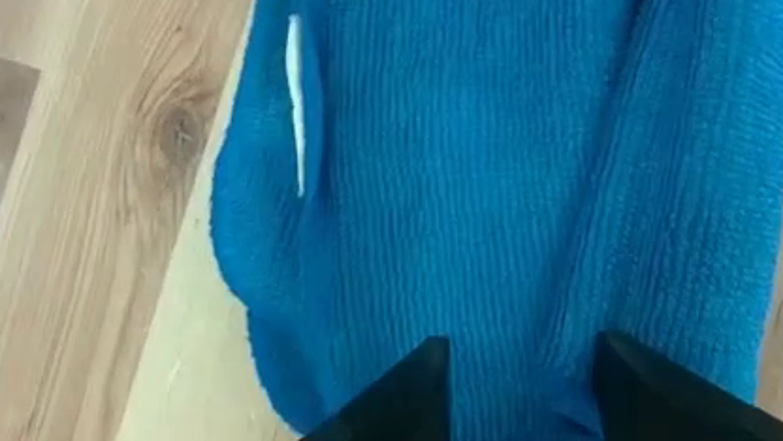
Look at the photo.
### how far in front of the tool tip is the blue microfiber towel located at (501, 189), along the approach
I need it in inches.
About 0.8 inches, forward only.

